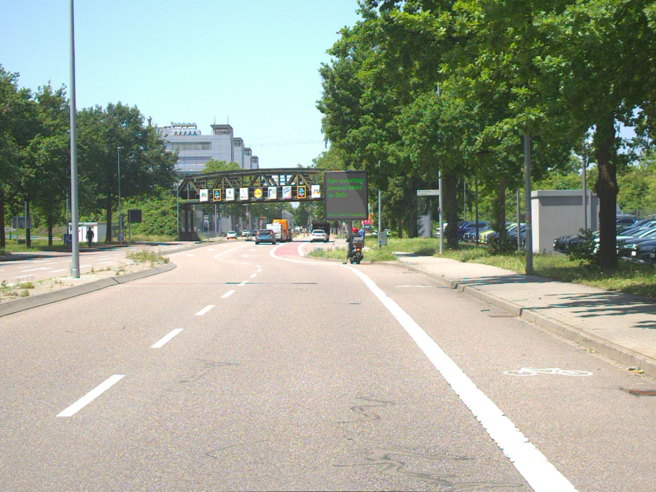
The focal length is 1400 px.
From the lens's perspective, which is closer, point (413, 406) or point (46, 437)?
point (46, 437)

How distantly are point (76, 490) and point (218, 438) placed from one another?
2038 mm

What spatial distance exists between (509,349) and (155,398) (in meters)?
6.39

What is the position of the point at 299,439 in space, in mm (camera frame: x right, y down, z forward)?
(-206, 1379, 10087)

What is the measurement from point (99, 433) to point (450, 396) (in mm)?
3693

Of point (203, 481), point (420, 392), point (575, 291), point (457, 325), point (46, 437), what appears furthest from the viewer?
point (575, 291)

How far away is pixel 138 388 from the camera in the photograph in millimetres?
12954

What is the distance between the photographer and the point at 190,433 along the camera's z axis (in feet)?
33.8

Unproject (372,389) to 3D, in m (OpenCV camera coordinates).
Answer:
(0.42, 1.33, 13.12)

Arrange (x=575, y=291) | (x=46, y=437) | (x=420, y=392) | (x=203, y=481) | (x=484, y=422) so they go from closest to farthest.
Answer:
(x=203, y=481) → (x=46, y=437) → (x=484, y=422) → (x=420, y=392) → (x=575, y=291)

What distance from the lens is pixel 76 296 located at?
28035 millimetres

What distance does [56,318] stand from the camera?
865 inches

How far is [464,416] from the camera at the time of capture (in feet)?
37.4

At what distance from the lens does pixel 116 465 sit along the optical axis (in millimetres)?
8809

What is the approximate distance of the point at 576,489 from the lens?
8274mm

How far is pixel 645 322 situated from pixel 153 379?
28.1 ft

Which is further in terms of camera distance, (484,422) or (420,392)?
(420,392)

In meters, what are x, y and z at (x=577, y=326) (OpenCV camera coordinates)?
(3.48, 1.11, 19.56)

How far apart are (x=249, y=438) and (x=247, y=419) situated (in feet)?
3.68

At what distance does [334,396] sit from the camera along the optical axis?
497 inches

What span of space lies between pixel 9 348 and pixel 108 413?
5.89 metres

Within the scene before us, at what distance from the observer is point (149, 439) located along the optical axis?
10007 mm

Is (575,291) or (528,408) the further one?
(575,291)
